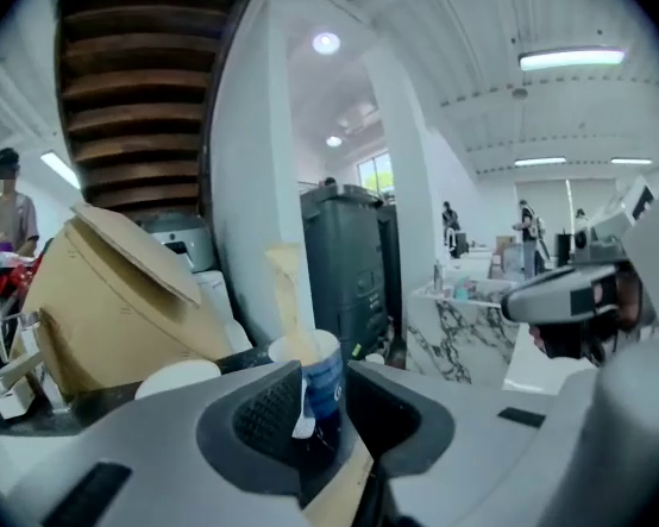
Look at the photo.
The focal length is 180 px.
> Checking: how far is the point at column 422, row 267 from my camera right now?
42.5 in.
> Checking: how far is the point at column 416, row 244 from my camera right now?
43.0 in.
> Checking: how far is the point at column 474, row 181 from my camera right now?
156.6 in.
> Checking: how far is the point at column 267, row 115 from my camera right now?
22.8 in.
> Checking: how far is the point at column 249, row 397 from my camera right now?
2.4 in.
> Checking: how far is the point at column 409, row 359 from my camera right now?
30.7 in.
